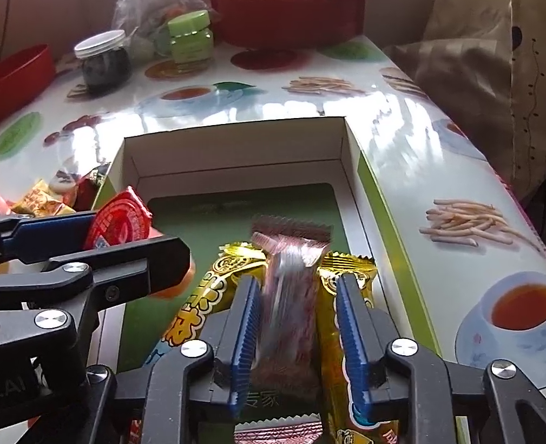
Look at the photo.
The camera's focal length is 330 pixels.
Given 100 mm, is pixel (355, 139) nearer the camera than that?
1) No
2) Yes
1)
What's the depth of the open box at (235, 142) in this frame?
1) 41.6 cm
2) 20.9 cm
2)
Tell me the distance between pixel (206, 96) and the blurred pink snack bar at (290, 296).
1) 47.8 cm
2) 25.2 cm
2)
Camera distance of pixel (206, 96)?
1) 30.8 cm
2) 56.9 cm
1)
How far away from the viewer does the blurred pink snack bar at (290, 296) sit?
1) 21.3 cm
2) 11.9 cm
2)
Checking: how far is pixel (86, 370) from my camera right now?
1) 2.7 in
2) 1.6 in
1)
